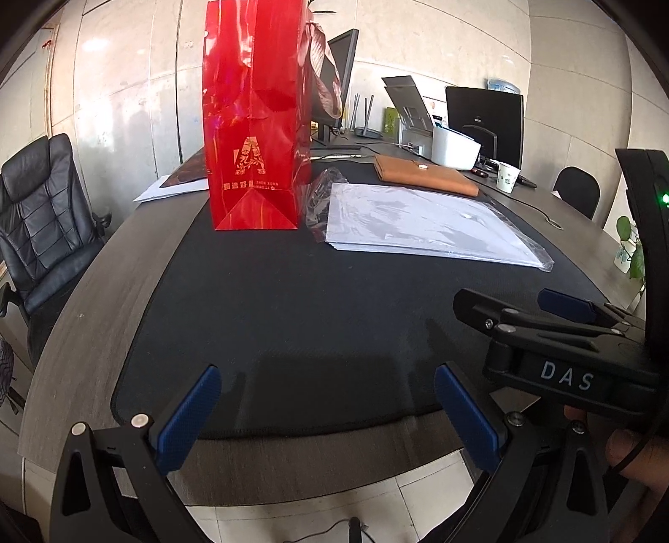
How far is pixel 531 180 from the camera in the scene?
1739 millimetres

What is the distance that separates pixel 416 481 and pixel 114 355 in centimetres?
90.5

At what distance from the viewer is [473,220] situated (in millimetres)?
353

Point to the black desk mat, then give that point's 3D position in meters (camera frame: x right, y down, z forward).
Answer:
[314,317], at (-0.015, 0.034, 0.191)

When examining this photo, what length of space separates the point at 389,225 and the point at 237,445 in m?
0.278

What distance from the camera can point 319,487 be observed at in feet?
0.317

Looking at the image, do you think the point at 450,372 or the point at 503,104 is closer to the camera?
the point at 450,372

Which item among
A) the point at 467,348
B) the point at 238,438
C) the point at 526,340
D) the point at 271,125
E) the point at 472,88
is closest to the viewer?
the point at 526,340

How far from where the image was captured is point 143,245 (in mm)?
270

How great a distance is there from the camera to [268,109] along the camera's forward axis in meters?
0.221

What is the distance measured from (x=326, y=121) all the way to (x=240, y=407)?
28.52 inches

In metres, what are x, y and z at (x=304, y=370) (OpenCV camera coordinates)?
(-0.019, 0.062, 0.153)

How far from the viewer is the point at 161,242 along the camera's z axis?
0.274 meters

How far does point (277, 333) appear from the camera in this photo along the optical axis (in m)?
0.176

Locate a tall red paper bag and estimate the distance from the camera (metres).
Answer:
(257,119), 0.227 metres

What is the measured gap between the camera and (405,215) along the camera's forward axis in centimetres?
33.7

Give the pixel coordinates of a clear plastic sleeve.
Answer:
(423,222)

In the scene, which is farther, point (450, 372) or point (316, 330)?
point (316, 330)

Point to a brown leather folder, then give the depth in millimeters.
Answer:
[425,178], 474 millimeters

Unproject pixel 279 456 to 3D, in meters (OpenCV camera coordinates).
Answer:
(-0.029, 0.097, 0.109)

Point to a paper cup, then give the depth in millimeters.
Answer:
(508, 177), 611 millimeters

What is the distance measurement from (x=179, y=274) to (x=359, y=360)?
188 millimetres
